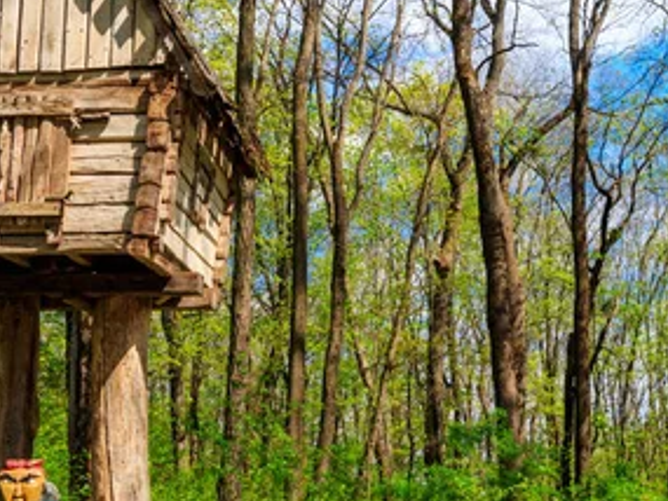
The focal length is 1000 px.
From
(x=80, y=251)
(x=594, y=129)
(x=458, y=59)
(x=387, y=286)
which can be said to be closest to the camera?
(x=80, y=251)

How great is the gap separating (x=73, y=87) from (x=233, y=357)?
803 centimetres

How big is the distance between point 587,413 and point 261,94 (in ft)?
40.2

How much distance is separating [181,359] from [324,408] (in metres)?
10.9

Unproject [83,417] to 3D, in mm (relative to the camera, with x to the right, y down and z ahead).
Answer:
(-4134, 2776, 16828)

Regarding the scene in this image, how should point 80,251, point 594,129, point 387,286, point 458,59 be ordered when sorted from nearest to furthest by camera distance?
1. point 80,251
2. point 458,59
3. point 594,129
4. point 387,286

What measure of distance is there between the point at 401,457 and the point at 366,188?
12219 mm

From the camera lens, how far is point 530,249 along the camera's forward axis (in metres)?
36.6

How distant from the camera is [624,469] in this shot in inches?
467

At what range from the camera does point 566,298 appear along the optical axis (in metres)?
35.2

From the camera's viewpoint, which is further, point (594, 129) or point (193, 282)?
point (594, 129)

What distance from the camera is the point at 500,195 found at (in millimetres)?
14508

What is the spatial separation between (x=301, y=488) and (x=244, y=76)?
608cm

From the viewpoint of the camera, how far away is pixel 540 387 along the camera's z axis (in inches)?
1249

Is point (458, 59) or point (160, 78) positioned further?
point (458, 59)

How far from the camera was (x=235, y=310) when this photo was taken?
15.9 metres

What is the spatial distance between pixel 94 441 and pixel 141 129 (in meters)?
2.73

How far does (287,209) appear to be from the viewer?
29.4 meters

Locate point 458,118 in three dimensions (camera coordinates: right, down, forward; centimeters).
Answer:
(365, -388, 2915)

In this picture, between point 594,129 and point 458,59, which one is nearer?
point 458,59

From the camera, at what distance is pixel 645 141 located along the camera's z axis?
88.4ft

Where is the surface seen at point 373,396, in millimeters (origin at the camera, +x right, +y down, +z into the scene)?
(1196, 4358, 29660)

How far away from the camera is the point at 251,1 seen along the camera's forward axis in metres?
15.6
